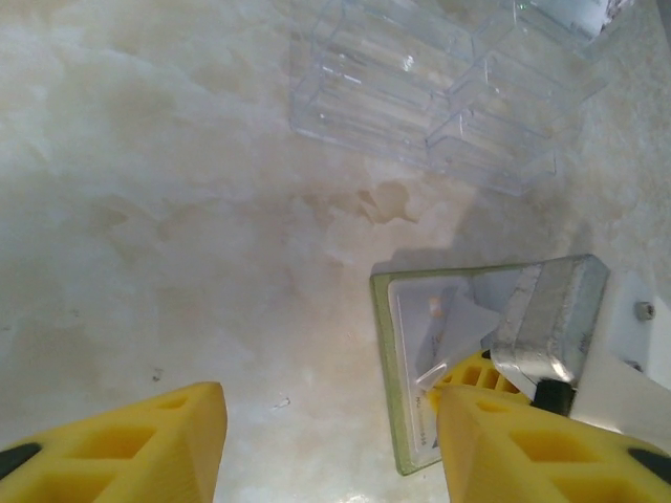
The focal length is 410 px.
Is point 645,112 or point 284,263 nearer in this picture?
point 284,263

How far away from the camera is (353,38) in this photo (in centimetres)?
26.2

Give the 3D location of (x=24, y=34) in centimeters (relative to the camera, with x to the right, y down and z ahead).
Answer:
(-12.2, -8.9, 16.4)

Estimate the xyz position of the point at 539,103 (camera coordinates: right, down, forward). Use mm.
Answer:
(190, -137, 368)

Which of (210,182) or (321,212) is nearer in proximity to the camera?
(210,182)

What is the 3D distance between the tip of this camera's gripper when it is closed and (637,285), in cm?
9.6

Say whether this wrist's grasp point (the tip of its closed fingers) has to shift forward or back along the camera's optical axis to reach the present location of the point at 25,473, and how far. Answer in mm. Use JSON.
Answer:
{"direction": "back", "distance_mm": 37}

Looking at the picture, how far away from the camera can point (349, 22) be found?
263mm

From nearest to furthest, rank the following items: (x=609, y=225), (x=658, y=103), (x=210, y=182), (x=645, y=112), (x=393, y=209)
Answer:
(x=210, y=182)
(x=393, y=209)
(x=609, y=225)
(x=645, y=112)
(x=658, y=103)

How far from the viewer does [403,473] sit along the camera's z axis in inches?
8.31

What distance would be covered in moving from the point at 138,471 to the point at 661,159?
62.9cm

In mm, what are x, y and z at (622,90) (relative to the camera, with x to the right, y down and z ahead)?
(342, -192, 475)

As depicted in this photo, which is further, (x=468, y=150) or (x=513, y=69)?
(x=513, y=69)

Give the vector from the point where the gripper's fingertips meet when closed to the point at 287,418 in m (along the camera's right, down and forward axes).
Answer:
(-0.019, 0.040, 0.094)

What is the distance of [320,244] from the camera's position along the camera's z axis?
21.6 cm

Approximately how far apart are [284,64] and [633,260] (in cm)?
38.1

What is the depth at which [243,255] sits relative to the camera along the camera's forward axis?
0.634 ft

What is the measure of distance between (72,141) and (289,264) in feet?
0.348

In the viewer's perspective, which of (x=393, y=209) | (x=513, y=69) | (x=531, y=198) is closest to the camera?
(x=393, y=209)

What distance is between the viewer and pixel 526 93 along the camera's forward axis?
0.359 metres

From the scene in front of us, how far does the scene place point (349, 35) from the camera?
0.261 metres

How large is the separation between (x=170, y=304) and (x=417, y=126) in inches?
7.69

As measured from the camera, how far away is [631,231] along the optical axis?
1.348 feet

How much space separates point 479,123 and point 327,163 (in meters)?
0.151

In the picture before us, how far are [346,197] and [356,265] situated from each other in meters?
0.039

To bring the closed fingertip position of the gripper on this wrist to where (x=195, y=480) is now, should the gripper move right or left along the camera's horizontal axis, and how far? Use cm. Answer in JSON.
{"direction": "left", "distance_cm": 2.5}

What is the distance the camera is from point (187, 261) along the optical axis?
179 mm
